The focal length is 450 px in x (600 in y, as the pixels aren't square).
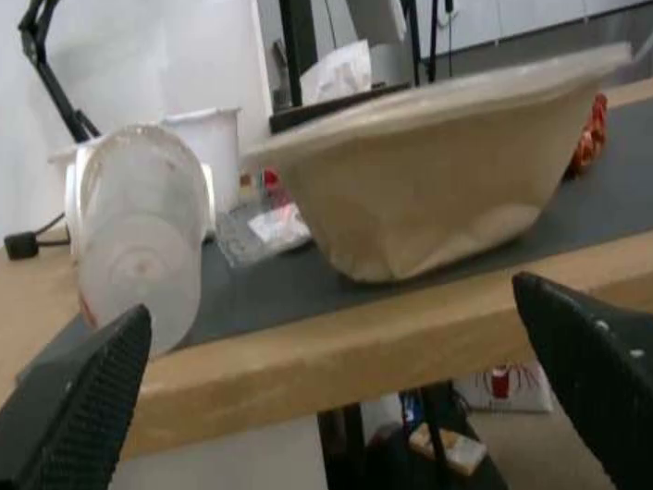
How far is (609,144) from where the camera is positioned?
42.1 centimetres

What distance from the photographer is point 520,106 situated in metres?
0.199

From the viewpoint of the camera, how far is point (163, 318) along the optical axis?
212 mm

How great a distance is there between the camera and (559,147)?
0.225 meters

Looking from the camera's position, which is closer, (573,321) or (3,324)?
(573,321)

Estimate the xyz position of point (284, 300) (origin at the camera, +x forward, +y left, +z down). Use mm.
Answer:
(250, 23, 24)

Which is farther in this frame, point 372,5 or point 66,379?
point 372,5

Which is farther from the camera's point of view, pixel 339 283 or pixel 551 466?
pixel 551 466

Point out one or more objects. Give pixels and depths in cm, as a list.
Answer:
- beige bowl (422, 179): 20.5 cm

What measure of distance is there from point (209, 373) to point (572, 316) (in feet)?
0.471

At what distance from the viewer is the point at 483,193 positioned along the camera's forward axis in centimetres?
22.3

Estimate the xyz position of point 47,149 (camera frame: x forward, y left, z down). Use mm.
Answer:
(776, 500, -129)

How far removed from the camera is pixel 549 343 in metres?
0.107

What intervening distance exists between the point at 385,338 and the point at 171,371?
9.7cm

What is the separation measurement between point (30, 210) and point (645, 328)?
929 mm

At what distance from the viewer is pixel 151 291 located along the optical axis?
208 millimetres

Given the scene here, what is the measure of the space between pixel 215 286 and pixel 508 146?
185mm

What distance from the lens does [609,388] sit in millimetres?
88
